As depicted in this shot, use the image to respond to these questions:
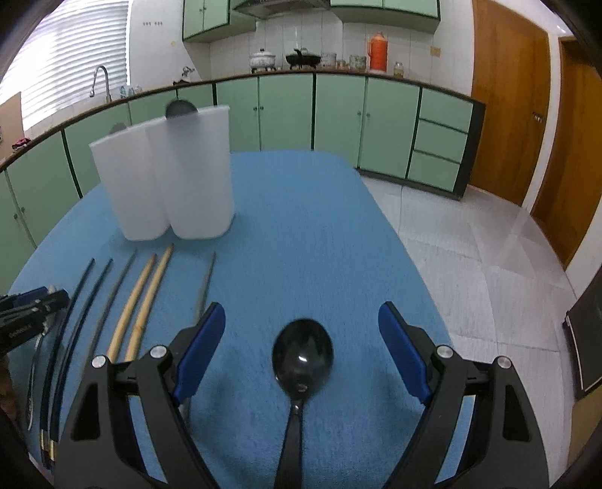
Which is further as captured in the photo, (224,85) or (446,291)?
(224,85)

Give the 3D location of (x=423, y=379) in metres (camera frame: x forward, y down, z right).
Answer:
(0.063, 0.046, 0.042)

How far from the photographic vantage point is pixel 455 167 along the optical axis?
129.1 centimetres

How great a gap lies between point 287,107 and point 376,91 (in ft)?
2.20

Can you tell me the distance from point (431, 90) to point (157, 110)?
72.96 inches

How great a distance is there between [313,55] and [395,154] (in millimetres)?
1035

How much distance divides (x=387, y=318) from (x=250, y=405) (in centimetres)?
8.7

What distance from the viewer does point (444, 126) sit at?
1.16 m

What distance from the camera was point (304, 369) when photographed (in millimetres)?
105

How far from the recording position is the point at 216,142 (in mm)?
171

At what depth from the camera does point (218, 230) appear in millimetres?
219

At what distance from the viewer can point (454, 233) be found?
3.700ft

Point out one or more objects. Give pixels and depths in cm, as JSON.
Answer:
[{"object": "floor", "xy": [489, 245], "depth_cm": 105.5}, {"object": "black spoon", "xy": [303, 356], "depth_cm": 10.9}, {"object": "cabinets", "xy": [339, 113], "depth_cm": 141.4}]

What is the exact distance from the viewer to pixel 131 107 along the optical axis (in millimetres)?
971

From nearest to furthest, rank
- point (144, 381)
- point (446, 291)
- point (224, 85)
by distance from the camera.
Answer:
point (144, 381), point (446, 291), point (224, 85)

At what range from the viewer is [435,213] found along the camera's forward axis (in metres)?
1.28

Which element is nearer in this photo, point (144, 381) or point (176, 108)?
point (144, 381)

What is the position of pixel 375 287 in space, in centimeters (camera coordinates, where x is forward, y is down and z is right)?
(17.2, 3.2, 5.7)
